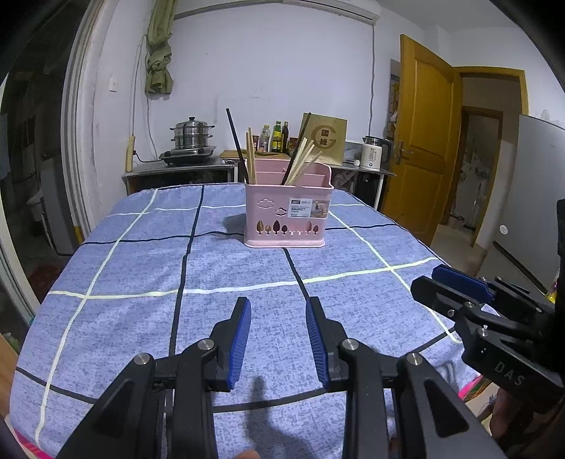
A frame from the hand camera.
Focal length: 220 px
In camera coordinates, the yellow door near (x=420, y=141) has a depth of 1319 mm.
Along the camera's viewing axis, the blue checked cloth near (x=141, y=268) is 285 mm out.
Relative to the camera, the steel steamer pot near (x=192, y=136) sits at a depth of 1189 mm.
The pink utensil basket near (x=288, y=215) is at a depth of 358 mm.
